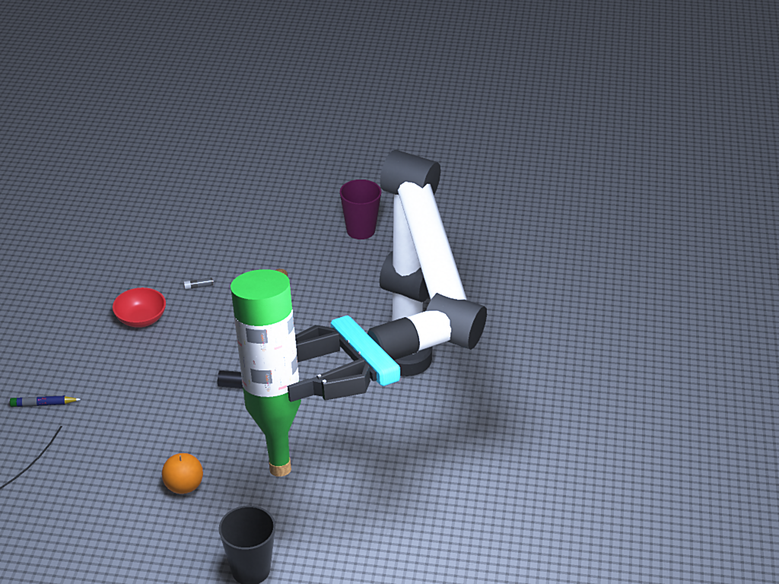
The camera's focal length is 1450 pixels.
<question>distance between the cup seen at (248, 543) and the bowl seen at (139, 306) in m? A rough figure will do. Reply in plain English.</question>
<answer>The cup seen at (248, 543) and the bowl seen at (139, 306) are 0.6 m apart.</answer>
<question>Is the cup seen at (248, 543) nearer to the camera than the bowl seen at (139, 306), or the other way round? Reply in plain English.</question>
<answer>Between the bowl seen at (139, 306) and the cup seen at (248, 543), the one closer to the camera is the cup.</answer>
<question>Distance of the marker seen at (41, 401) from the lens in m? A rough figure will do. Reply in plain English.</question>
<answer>The distance between the camera and the marker seen at (41, 401) comes out to 2.3 m.</answer>
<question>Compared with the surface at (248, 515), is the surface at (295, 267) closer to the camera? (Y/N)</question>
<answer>N</answer>
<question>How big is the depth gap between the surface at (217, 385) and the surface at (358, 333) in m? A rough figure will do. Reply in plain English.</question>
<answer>Taking the surface at (358, 333) as the reference, the surface at (217, 385) is farther away by 0.3 m.</answer>
